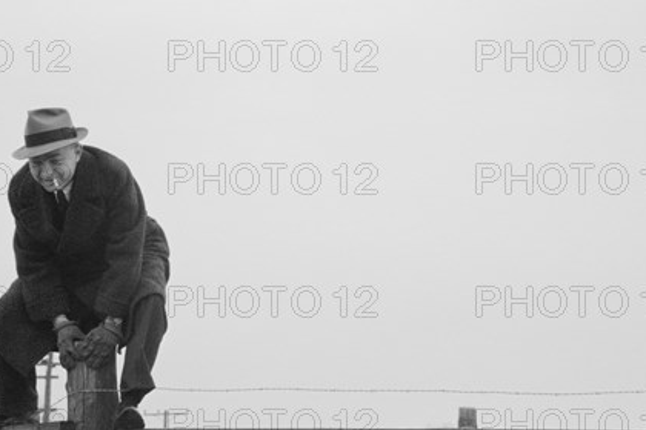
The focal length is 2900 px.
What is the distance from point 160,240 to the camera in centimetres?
1137

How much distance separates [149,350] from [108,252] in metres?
0.41

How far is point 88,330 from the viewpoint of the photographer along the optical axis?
439 inches

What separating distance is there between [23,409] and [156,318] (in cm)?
86

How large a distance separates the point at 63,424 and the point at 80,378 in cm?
19

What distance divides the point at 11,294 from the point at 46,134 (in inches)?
31.0

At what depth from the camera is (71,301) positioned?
11076 mm

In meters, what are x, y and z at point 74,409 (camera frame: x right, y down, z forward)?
(-0.93, 0.73, 10.84)

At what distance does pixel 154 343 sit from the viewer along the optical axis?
10.7 meters

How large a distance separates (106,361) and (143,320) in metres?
0.22

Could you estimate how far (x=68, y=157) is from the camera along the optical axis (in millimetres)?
10733

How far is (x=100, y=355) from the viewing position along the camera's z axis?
10.6m

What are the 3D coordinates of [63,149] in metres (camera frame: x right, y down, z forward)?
(-0.96, -0.24, 10.69)

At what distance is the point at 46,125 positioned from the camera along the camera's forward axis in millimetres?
10671

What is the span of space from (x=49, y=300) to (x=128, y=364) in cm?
52

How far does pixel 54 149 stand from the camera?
10.6 meters

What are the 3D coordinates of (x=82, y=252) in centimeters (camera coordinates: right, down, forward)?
(-91, 14, 1091)

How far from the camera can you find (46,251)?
11.0 m
